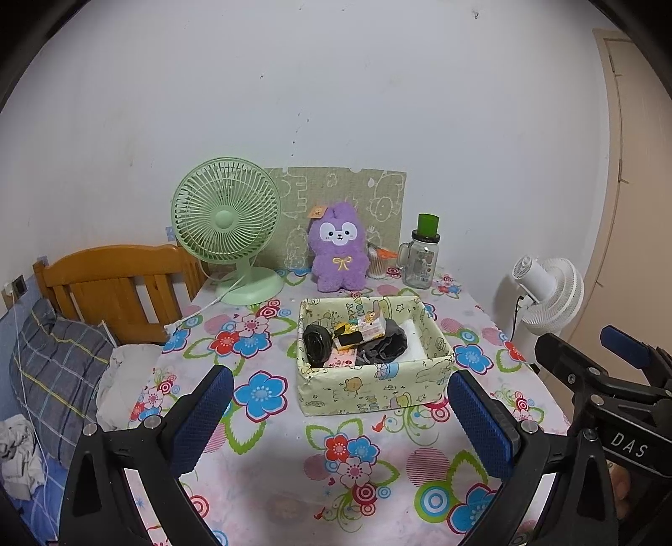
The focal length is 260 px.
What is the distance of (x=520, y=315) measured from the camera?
2.392 ft

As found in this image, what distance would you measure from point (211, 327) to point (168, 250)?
31.8cm

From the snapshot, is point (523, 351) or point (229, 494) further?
point (523, 351)

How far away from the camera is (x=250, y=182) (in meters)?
0.408

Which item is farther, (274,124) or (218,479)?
(274,124)

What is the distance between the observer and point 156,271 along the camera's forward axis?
63.2 centimetres

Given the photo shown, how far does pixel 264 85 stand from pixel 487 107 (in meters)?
0.639

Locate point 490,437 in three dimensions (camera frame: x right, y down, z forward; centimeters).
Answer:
(5.2, 5.0, 6.7)

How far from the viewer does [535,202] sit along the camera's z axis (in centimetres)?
69.8

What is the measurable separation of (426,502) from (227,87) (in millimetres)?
886

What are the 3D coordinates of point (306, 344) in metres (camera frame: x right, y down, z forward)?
(-0.042, 0.066, 0.329)

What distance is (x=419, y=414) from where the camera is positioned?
0.328 meters

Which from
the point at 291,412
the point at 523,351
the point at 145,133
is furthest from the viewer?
the point at 523,351

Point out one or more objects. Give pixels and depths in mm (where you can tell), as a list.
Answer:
- glass jar [421,263]
- black roll [317,340]: 323 mm
- purple plush toy [339,250]: 596 mm
- dark grey cloth [389,345]: 371 mm
- table [269,483]: 233 mm
- green fan [227,223]: 420 mm

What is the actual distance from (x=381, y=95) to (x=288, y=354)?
0.651 meters

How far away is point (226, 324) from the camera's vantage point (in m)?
0.493

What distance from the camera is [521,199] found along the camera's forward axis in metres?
0.689

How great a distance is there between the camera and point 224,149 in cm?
54.0
